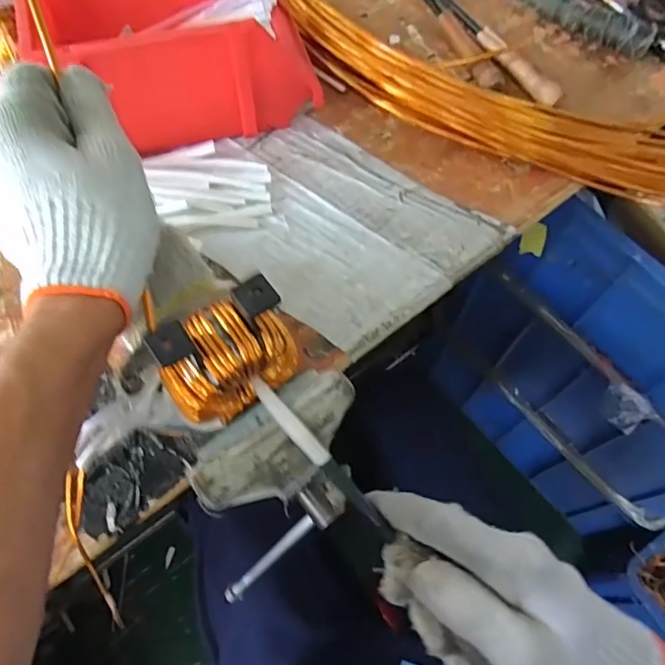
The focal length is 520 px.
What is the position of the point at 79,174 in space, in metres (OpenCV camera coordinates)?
(-0.124, -0.076, 0.266)

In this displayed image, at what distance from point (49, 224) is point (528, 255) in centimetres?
69.8

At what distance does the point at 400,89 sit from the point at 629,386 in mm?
525

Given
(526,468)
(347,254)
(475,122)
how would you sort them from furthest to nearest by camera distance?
(526,468), (475,122), (347,254)

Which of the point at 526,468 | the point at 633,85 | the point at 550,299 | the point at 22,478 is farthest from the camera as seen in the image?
the point at 526,468

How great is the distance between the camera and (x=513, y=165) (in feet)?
1.894

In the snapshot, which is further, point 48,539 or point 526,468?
point 526,468

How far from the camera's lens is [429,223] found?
53.0 cm

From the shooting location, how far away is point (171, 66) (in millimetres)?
485

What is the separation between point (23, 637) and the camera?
20.2cm

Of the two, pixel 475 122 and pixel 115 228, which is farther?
pixel 475 122

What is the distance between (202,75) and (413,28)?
12.28 inches

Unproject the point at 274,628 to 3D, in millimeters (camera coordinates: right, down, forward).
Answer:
(-50, 254, 413)

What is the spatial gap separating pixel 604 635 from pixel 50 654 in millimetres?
1106

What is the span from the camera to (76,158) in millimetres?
268

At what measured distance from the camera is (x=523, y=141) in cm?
58.5

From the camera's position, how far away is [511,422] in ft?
3.701

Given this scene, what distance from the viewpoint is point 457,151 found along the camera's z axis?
0.582 m

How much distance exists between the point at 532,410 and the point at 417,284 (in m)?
0.668

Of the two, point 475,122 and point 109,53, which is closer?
point 109,53

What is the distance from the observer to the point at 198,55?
0.484 meters

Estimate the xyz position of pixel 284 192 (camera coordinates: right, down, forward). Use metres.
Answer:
(-0.047, -0.136, 0.536)

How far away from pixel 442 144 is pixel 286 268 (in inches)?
9.06
